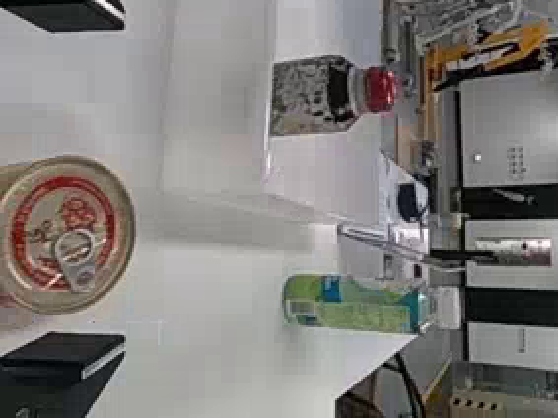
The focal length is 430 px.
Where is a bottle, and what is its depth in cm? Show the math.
Location: (328, 91)
Endpoints: (333, 56), (333, 131)
Apparent span = 131 - 56 = 75 px
Actual span ≈ 6.2 cm
Distance = focal length · actual span / apparent span = 430 · 6.2 / 75 = 35.5 cm
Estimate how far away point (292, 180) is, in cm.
49.5
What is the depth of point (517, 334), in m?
7.680
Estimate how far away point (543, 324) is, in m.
7.592
